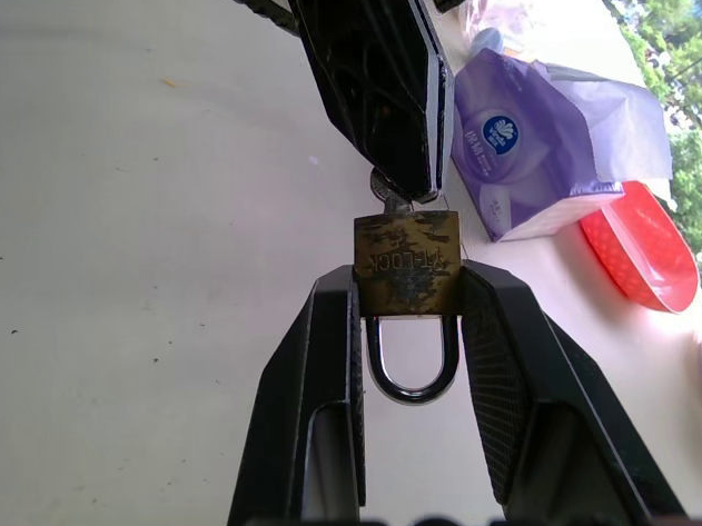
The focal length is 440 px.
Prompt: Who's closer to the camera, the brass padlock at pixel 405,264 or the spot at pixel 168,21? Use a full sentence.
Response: Between the brass padlock at pixel 405,264 and the spot at pixel 168,21, the one closer to the camera is the brass padlock at pixel 405,264.

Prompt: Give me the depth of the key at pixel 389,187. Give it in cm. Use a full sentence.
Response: From where the picture was taken, the key at pixel 389,187 is about 11.1 cm away.

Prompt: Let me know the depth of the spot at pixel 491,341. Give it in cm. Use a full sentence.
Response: The estimated depth of the spot at pixel 491,341 from the camera is 7.5 cm.

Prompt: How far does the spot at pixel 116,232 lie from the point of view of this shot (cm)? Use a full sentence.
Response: The distance from the camera to the spot at pixel 116,232 is 16.7 cm.

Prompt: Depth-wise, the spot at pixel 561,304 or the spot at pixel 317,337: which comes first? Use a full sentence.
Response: Of the spot at pixel 561,304 and the spot at pixel 317,337, the shallower in depth is the spot at pixel 317,337.

